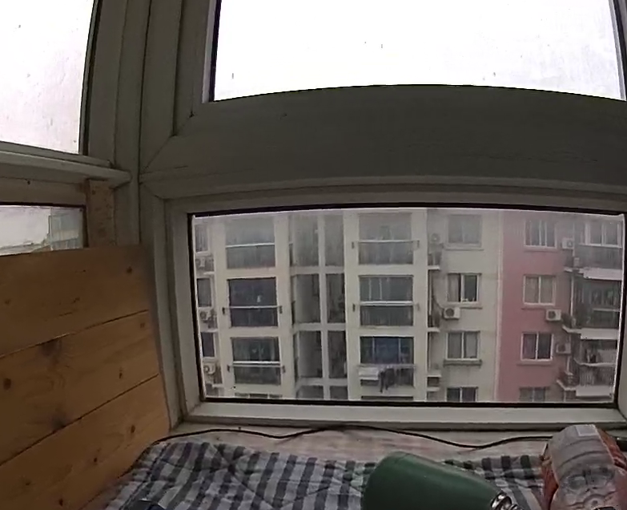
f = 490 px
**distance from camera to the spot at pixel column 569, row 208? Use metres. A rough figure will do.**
Approx. 0.60 m

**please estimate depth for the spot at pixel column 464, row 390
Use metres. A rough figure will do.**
Approx. 0.67 m

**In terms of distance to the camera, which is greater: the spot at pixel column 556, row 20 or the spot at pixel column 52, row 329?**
The spot at pixel column 556, row 20

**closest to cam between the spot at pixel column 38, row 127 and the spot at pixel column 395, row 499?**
The spot at pixel column 395, row 499

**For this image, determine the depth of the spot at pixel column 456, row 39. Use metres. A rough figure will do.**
Approx. 0.62 m

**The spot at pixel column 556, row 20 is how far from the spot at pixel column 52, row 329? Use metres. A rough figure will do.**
Approx. 0.75 m

